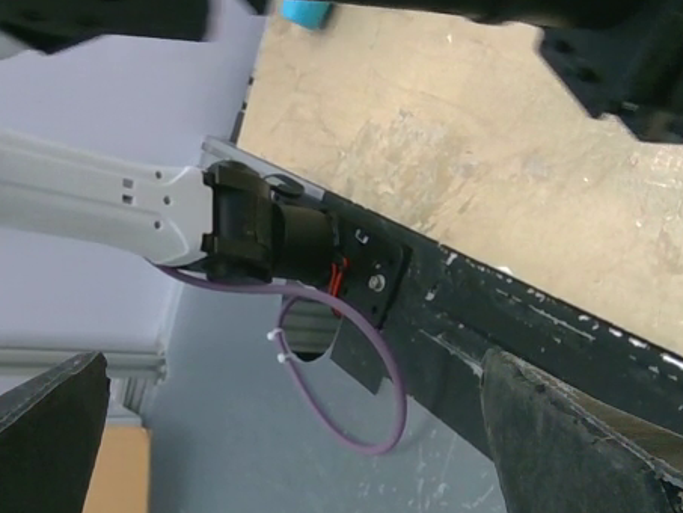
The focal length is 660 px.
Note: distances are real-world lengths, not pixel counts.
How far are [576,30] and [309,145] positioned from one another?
1.418 ft

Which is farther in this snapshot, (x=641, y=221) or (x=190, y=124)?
(x=190, y=124)

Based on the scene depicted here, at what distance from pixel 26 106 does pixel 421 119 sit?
429mm

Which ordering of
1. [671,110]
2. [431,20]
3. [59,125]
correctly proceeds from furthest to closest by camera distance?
1. [59,125]
2. [431,20]
3. [671,110]

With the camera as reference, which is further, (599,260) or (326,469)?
(326,469)

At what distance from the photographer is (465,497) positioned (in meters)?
0.43

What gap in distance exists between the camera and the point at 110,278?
2.547 feet

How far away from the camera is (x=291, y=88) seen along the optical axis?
0.67 meters

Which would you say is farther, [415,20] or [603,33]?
[415,20]

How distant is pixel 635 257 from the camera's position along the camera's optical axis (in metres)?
0.37

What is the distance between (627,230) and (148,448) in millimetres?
598

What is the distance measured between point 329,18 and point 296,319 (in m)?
0.28

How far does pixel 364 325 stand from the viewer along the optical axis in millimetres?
511

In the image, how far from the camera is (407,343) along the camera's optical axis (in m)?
0.49

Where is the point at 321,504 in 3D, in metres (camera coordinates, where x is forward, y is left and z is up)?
(0.546, 0.017, -0.211)

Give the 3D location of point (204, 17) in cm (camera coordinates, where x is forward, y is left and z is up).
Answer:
(16.6, 3.5, 6.0)

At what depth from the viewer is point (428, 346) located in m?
0.47

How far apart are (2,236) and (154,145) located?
0.654 ft

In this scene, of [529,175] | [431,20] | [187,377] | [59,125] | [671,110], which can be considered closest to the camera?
[671,110]

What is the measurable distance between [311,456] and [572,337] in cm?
26.9

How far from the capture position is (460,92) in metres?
0.49

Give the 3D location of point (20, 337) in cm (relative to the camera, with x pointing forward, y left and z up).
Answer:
(73.9, 37.8, -9.5)

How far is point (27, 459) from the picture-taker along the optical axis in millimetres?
100
